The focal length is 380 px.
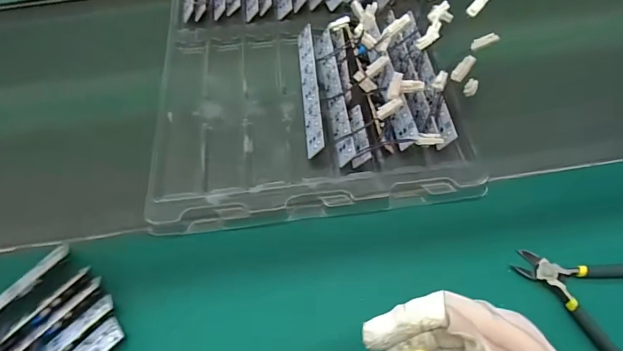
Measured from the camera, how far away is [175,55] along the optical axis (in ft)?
1.51

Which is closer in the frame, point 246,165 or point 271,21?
point 246,165

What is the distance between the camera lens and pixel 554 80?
45.8 centimetres

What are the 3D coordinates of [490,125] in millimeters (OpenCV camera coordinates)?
(235, -66, 496)

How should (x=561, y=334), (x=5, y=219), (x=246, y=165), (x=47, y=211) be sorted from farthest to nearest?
(x=47, y=211) > (x=5, y=219) > (x=246, y=165) > (x=561, y=334)

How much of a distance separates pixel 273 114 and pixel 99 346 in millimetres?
263

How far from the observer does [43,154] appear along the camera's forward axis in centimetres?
64.6

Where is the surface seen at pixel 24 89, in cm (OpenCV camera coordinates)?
(-45.5, -13.6, 60.0)

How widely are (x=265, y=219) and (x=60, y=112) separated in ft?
1.77

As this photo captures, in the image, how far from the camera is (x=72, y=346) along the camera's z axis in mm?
295

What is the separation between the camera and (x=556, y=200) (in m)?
0.55

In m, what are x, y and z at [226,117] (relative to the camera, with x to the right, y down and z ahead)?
(-0.094, -0.064, 0.417)

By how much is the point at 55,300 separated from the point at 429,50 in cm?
43.2

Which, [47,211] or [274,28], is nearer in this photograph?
[274,28]

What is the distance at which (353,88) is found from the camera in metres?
0.41

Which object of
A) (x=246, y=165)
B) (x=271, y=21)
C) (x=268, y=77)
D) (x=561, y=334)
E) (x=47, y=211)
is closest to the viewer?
(x=561, y=334)

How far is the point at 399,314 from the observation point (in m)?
0.21

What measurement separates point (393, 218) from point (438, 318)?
6.69 inches

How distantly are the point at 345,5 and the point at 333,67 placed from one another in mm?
123

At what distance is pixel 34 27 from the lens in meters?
0.61

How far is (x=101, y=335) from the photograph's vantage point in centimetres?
29.9

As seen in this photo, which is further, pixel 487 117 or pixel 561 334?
pixel 487 117

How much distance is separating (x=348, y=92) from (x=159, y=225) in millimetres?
230
